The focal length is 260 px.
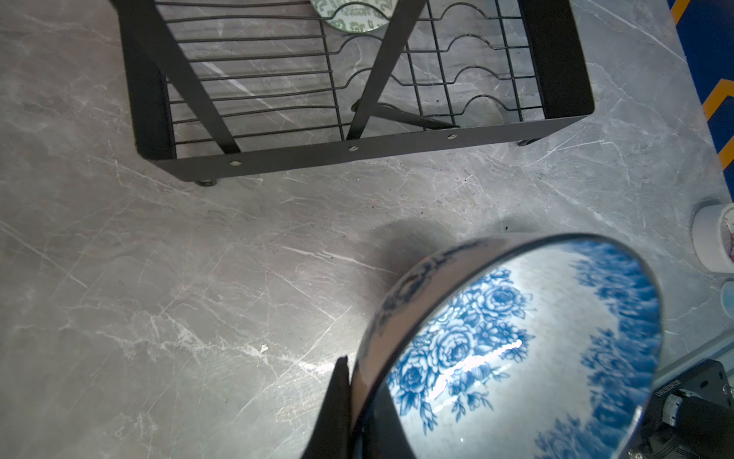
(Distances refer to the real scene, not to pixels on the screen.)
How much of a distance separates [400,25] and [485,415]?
0.559 ft

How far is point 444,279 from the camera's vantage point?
70 mm

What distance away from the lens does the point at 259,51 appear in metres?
0.267

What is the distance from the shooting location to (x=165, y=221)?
0.779 feet

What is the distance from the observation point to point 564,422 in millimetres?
112

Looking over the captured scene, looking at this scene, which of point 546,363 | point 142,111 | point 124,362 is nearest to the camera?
point 546,363

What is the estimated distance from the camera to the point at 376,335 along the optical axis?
7.5cm

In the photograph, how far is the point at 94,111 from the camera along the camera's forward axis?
0.234 meters

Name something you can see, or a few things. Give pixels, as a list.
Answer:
- black bracket [671, 391]

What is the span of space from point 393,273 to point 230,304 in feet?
0.533

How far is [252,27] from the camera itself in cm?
26.7

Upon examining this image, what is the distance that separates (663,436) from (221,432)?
1.642ft

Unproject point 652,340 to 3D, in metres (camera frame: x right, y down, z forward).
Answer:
(0.104, 0.038, 0.091)

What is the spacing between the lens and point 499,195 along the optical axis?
0.312 m

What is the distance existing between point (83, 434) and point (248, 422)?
0.129m

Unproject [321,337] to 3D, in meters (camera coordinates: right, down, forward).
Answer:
(-0.037, 0.105, 0.255)

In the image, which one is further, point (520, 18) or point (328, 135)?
point (520, 18)

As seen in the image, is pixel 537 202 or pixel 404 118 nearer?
pixel 404 118
